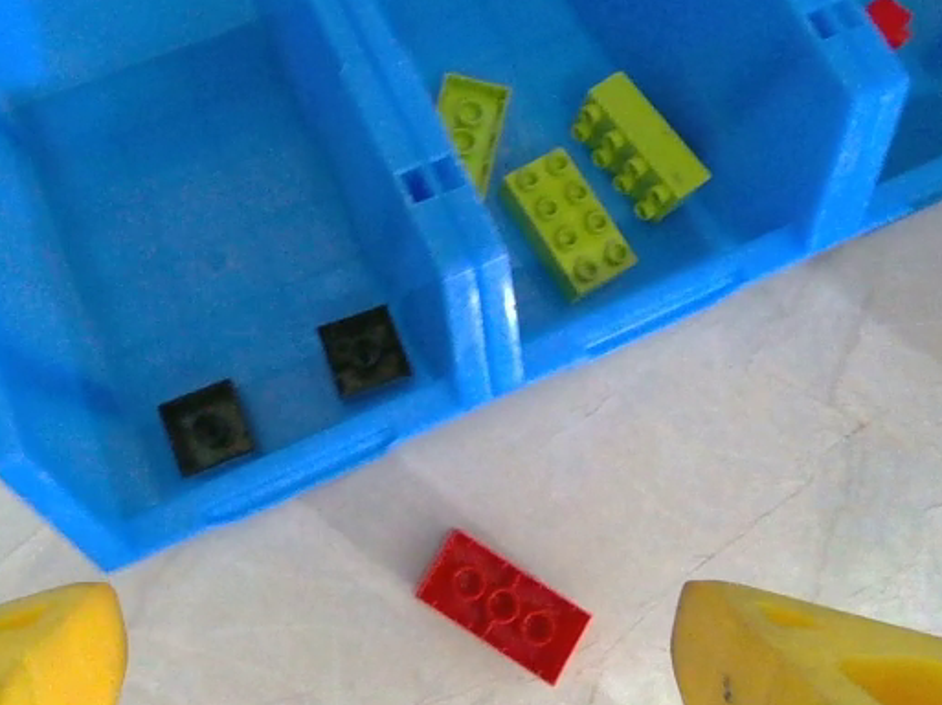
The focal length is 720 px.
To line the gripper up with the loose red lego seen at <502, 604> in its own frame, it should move 1.7in right and 5.7in down.
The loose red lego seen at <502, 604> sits 8.2in from the gripper's fingertips.
